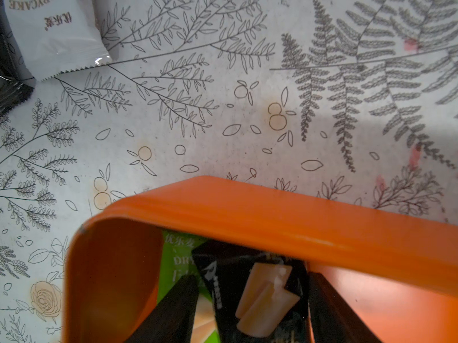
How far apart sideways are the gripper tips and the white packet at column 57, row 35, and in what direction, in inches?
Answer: The sideways correction needed to align the end effector with the white packet at column 57, row 35 is 3.9 in to the left.
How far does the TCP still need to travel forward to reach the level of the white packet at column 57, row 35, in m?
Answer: The forward distance from the fingertips along the approach axis to the white packet at column 57, row 35 is 0.057 m.
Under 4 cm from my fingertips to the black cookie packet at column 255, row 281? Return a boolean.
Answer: True
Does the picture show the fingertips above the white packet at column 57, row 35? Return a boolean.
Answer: False.
